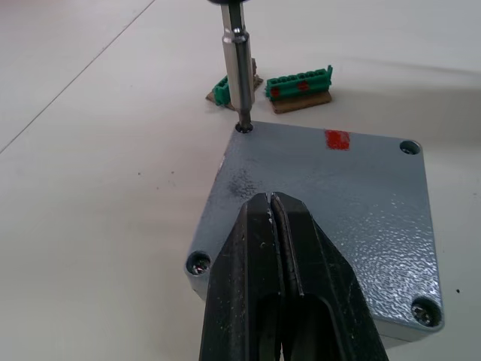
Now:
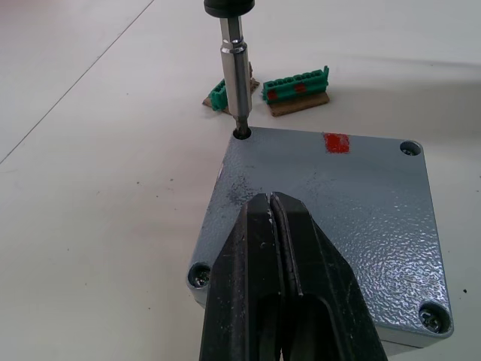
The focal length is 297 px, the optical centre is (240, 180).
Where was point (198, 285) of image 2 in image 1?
[195, 273]
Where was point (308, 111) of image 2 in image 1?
[310, 110]
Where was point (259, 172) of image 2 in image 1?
[262, 163]
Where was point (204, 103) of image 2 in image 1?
[208, 98]
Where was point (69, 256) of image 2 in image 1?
[68, 244]
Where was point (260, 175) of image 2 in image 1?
[263, 166]
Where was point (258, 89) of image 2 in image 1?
[262, 86]
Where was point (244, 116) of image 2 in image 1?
[247, 109]
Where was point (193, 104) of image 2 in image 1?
[195, 99]
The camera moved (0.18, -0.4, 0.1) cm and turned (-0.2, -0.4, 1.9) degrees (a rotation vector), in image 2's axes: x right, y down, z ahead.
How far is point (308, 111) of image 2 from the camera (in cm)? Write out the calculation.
In image 1: (310, 110)
Lens distortion: small
With the camera's turn undone = (310, 110) rotated by (0.2, 0.4, -1.9) degrees = (310, 106)
Disparity in y = 106 - 111 = -5 px, too small to triangulate
Depth ≈ 21.4 cm
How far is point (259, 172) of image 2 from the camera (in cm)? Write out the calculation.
In image 1: (262, 163)
Lens distortion: small
With the camera's turn undone = (262, 163) rotated by (0.2, 0.4, -1.9) degrees = (263, 161)
Disparity in y = 161 - 172 = -11 px
Pixels from centre = 161 - 180 = -19 px
Depth = (focal length × move down - pixels from centre × move ahead) / disparity = (297 × (-0.4) - (-19) × 0.1) / (-11) = (-118.8 - (-1.9)) / (-11) = -116.9 / (-11) = 10.6 cm
